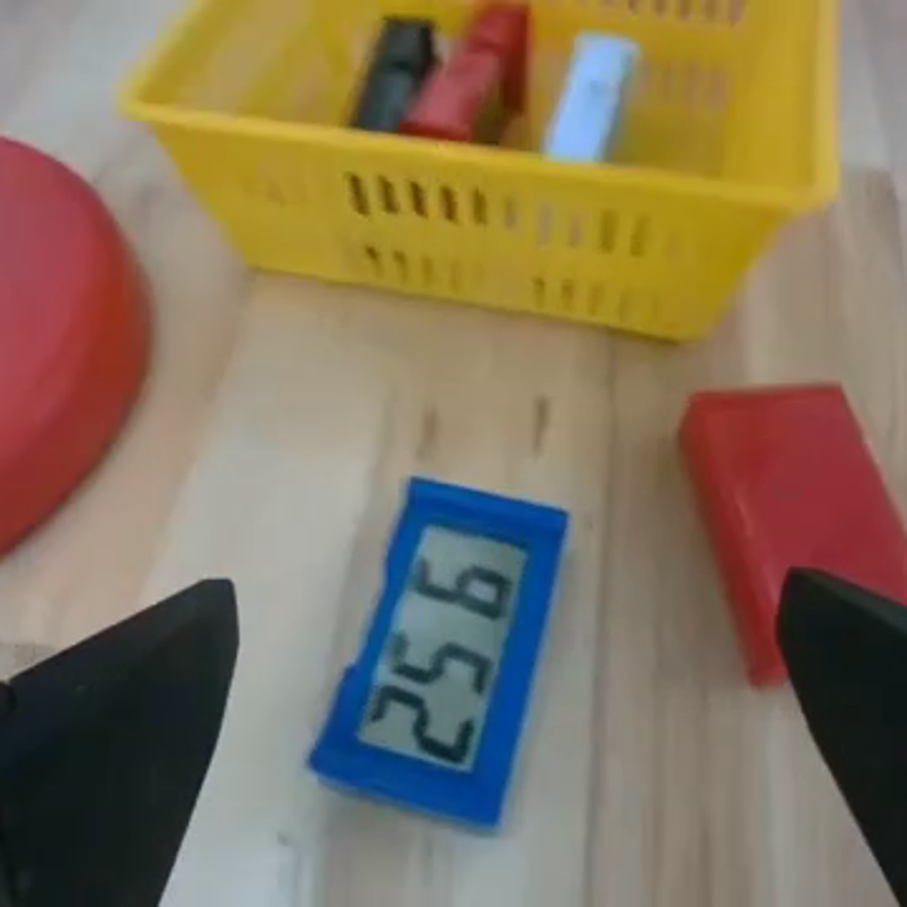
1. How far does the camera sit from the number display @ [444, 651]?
0.154 m
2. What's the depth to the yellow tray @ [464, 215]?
0.177 m
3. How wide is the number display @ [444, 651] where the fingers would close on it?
0.031 m
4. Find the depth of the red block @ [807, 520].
0.162 m
